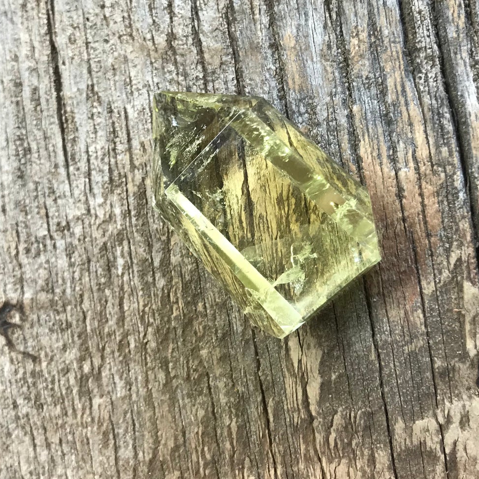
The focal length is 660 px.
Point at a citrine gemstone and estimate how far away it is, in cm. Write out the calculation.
Pixel: (259, 204)
Edges: (159, 94), (335, 291)
Size in the image = √((335 − 159)² + (291 − 94)²) = 264 px
True size ≈ 3.8 cm
Depth = focal length × true size / size in the image = 660 × 3.8 / 264 = 9.5 cm
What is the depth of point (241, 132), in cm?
9.6
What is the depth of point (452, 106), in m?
0.106
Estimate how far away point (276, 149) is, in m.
0.095
